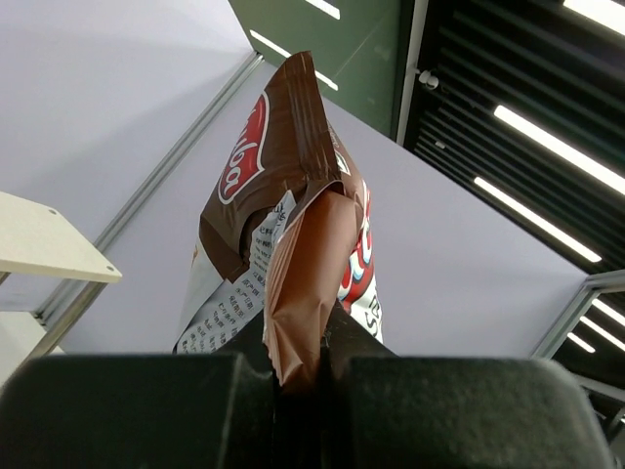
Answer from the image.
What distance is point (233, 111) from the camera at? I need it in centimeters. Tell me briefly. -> 107.5 cm.
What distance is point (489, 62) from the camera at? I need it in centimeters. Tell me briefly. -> 217.1 cm.
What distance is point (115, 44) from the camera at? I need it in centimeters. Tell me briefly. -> 74.7 cm.
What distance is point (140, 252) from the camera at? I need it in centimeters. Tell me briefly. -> 104.0 cm.
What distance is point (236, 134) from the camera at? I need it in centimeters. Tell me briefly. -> 106.2 cm.
